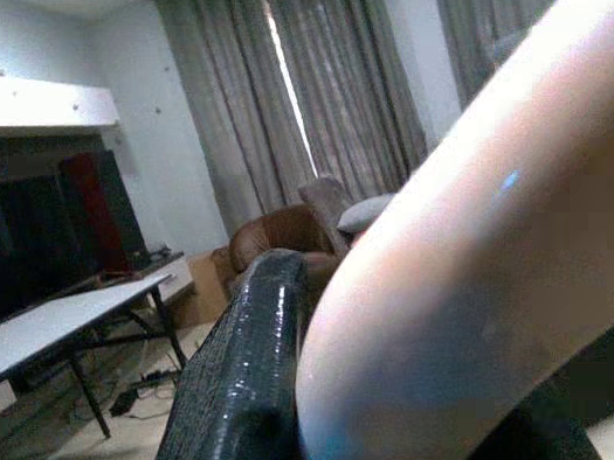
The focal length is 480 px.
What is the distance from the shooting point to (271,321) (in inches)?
2.65

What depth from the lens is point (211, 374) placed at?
0.201 feet

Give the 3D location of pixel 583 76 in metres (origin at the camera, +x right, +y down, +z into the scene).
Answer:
(0.031, -0.017, 0.053)

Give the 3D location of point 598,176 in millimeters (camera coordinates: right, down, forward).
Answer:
(32, -6, 52)

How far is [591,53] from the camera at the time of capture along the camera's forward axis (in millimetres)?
53

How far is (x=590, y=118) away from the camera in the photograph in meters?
0.05

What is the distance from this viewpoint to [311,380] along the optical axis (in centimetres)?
6.0

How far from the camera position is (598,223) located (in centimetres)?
5.4

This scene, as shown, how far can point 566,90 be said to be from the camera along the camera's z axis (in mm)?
54

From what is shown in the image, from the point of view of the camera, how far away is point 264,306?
7.0 cm

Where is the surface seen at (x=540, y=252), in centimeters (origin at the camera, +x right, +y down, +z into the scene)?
(2.8, 0.3, 5.6)

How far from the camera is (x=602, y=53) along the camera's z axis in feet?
0.17
